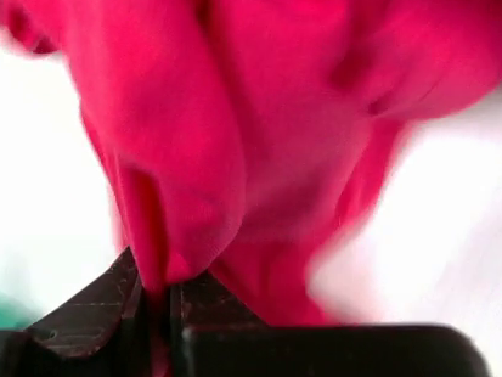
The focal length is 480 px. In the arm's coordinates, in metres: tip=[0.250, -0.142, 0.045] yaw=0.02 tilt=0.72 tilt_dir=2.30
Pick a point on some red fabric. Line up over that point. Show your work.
Red fabric: pixel (255, 40)
Where the gripper would land: (206, 211)
Gap right in the picture ≈ 0.032 m
Gap up in the picture ≈ 0.062 m
Picture right, in the arm's axes = (cos(yaw), sin(yaw)) = (cos(0.02), sin(0.02)) = (1.000, 0.020)
Picture up, in the arm's axes = (-sin(yaw), cos(yaw)) = (-0.020, 1.000)
Move = gap right × picture right + gap up × picture up = 0.032 × (1.000, 0.020) + 0.062 × (-0.020, 1.000) = (0.031, 0.063) m
Goal = tip + move = (0.250, -0.142) + (0.031, 0.063) = (0.281, -0.079) m
Distance to move = √(0.031² + 0.063²) = 0.070 m
Lined up before moving (within 0.02 m)? 0.070 ≥ 0.02, so no
